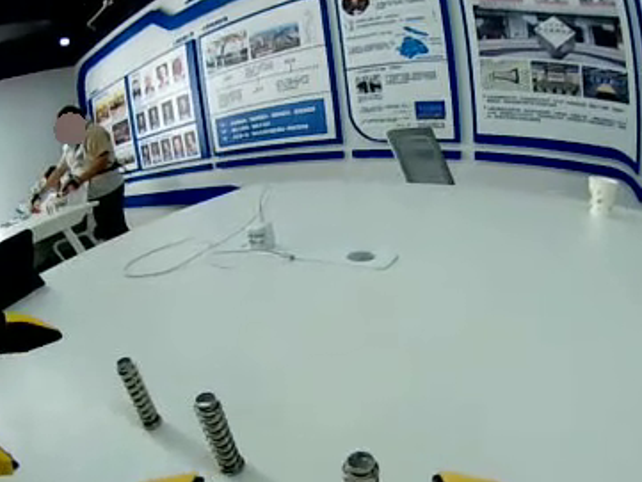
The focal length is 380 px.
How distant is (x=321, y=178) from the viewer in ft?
8.482

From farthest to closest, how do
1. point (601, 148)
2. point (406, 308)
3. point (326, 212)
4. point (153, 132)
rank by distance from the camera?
point (153, 132) → point (601, 148) → point (326, 212) → point (406, 308)

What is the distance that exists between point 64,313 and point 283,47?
2.403 metres

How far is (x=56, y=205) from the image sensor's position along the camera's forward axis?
2.173m

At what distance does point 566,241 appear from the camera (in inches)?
20.48

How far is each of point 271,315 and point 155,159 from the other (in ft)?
11.742

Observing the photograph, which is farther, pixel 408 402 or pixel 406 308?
pixel 406 308

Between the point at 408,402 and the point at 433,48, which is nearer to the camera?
the point at 408,402

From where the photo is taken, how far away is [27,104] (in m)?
3.366

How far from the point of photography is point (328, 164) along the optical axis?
99.07 inches

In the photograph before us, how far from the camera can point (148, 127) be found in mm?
3345

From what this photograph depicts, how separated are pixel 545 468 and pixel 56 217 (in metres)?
2.388

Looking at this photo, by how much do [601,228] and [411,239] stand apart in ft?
1.327

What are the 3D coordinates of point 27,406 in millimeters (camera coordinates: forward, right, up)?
(251, -286, -144)

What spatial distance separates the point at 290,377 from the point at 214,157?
9.875 feet

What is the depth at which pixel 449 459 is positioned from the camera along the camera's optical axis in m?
0.183

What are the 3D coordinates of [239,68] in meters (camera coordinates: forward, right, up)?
(2.597, -0.608, 1.336)

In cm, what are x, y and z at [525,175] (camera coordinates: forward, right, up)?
(186.1, 113.6, 40.9)

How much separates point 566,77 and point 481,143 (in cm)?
65.7

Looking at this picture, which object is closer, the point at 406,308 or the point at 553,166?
the point at 406,308

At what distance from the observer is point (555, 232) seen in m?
0.565

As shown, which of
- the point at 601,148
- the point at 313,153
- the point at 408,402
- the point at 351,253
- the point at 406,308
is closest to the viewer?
the point at 408,402

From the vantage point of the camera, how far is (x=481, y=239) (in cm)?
55.3
